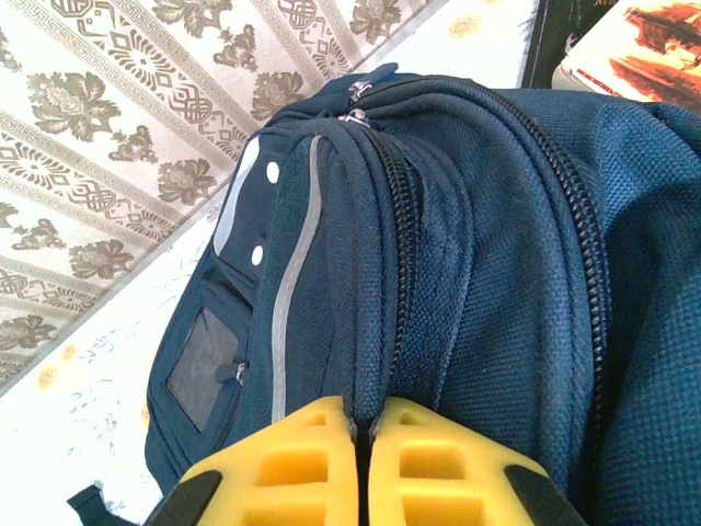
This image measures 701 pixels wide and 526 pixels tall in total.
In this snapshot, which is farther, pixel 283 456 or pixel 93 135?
pixel 93 135

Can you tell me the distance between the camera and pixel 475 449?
2.66 inches

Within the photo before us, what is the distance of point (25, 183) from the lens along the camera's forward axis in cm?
39.4

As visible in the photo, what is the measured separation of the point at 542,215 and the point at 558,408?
0.035 metres

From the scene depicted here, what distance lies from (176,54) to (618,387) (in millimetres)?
425

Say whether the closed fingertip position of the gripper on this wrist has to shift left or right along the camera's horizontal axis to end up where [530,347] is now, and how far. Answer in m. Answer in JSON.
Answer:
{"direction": "right", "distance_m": 0.031}

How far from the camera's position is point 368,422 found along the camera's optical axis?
0.077 meters

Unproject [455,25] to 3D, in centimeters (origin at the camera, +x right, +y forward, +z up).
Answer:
(10.3, 43.3, 24.3)

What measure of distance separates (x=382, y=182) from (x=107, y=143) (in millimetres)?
411

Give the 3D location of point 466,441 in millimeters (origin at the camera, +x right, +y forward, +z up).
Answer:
(18, 70, -29)

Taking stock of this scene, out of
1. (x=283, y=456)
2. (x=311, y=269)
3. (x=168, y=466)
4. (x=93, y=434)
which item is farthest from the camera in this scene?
(x=93, y=434)

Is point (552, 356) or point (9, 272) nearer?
point (552, 356)

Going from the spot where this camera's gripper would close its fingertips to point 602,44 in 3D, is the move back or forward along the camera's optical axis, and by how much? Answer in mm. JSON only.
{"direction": "forward", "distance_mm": 222}

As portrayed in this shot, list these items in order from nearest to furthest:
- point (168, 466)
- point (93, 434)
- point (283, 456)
point (283, 456) → point (168, 466) → point (93, 434)

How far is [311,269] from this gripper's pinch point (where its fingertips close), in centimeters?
4.0

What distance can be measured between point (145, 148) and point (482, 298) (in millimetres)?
436

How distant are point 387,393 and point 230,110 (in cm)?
43.4

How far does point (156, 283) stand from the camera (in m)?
0.484

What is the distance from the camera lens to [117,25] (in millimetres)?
343

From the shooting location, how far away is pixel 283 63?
0.441 m

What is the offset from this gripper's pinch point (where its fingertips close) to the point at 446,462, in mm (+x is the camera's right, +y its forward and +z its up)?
(13, -23, 1)

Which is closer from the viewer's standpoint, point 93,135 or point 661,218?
point 661,218

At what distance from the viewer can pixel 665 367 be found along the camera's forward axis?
0.224 ft

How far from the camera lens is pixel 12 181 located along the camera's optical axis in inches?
15.23

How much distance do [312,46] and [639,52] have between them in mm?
296

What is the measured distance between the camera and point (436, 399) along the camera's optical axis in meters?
0.090

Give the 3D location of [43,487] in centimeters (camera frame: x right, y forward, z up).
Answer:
(-33.3, 45.2, -23.9)
